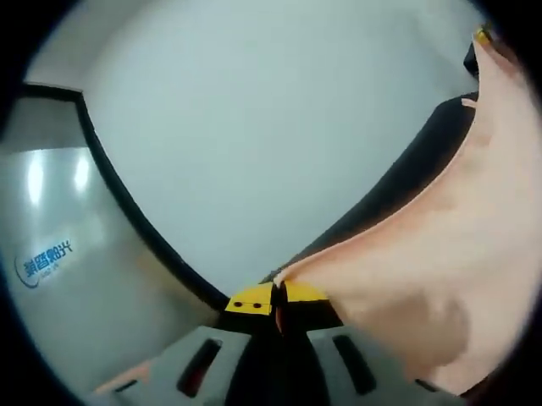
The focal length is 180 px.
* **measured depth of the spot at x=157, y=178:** 0.53 m
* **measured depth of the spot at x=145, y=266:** 0.46 m
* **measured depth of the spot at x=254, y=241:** 0.57 m
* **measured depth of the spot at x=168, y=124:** 0.50 m
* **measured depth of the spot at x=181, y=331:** 0.39 m
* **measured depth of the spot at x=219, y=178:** 0.53 m
